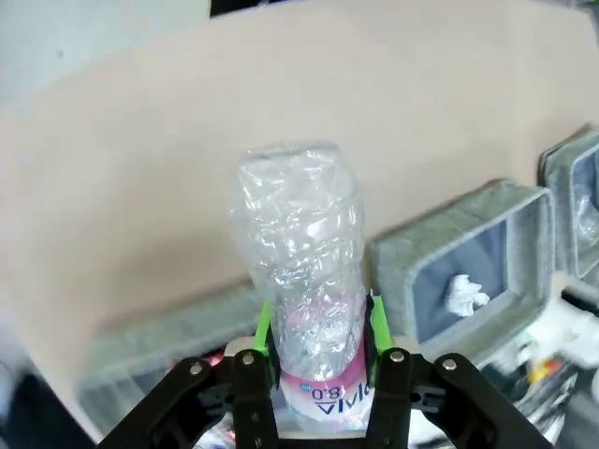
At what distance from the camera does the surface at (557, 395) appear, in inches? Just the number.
33

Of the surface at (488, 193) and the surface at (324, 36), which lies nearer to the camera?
surface at (324, 36)

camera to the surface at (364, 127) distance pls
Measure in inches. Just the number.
14

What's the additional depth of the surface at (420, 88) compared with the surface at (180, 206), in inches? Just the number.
2

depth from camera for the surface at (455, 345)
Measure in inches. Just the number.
19

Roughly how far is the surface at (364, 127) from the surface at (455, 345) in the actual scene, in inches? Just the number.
14

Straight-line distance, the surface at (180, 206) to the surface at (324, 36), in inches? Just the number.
9

